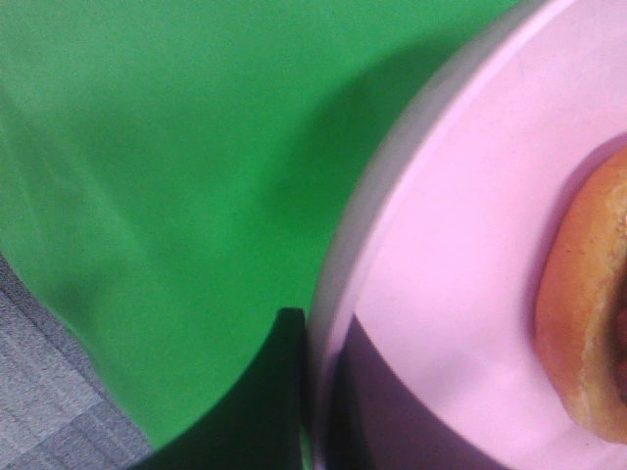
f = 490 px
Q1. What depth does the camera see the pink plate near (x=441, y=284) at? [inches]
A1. 5.0 in

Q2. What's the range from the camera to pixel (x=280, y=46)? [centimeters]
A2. 18.5 cm

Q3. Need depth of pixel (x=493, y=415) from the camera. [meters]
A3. 0.145 m

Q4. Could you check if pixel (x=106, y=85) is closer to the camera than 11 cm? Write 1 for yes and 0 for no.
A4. 0

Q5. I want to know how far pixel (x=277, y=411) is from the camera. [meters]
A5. 0.073 m

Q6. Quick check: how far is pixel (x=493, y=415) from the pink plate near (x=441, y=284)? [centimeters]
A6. 4.9 cm

